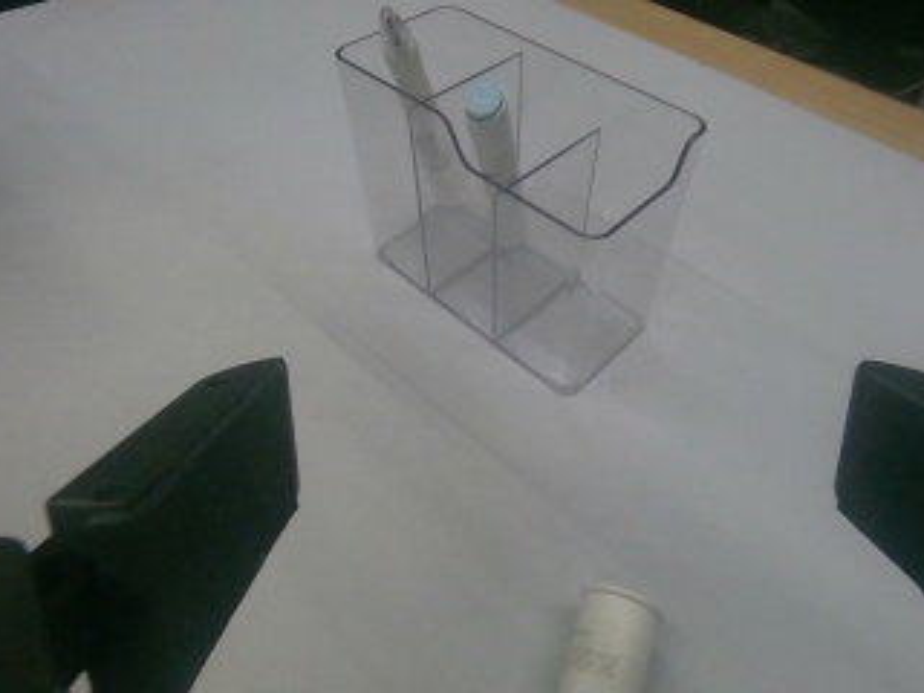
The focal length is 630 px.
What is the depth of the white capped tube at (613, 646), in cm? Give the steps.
True size ≈ 2.4 cm
Endpoints: (569, 634), (652, 657)
Size in the image = √((652 - 569)² + (657 - 634)²) = 86 px
Depth = focal length · true size / size in the image = 630 · 2.4 / 86 = 17.6 cm
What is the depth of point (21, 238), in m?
0.315
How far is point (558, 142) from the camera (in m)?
0.258
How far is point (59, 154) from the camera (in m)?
0.361
